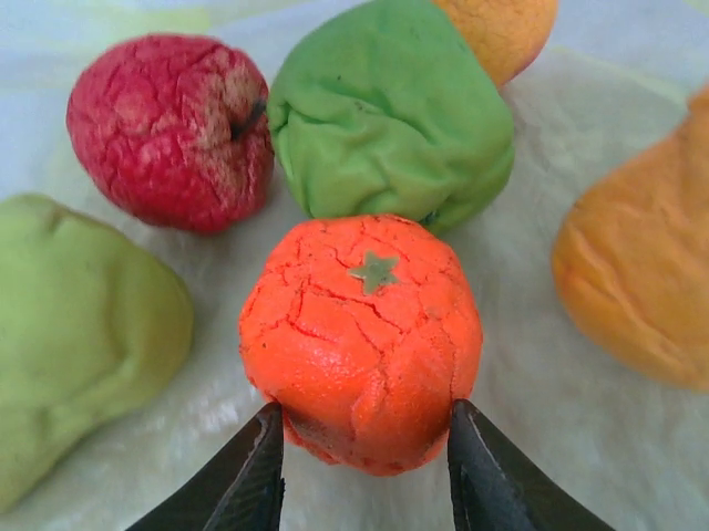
Seen from the wrist camera, should the robot steer its gripper left or right to approach the red apple?
Answer:
left
Would denying that the red apple is to the right of the green round fruit at (388, 111) be a mistake?
Answer:
no
If a spotlight sweeping sideways lit the green pear first and then the orange fruit at (360, 332), which way was it moving, right or left?
Answer:
right
If motion from the green pear's position to the orange fruit at (360, 332)'s position continued one more equal step, would it end up to the right or left of the orange fruit at (360, 332)?
Answer:
right
Which side of the photo, top or bottom, should a crop start from so that the green round fruit at (388, 111) disappears before the green pear?
Answer:
top
Say someone nudges the plastic bag at (532, 376) straight away from the middle of the picture. Would it slide right or left?
Answer:
right
